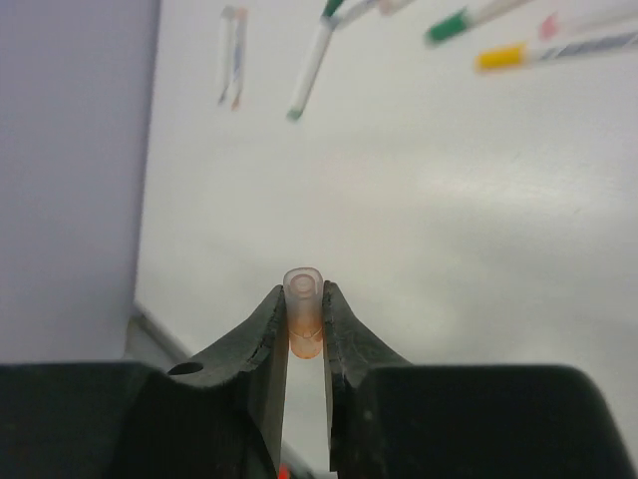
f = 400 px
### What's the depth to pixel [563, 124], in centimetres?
22.5cm.

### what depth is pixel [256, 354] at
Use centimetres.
8.3cm.

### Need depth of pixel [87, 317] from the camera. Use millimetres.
690mm.

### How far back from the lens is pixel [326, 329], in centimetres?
9.9cm.

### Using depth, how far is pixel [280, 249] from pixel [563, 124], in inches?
10.6in.

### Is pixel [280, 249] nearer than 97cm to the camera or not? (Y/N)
Y.

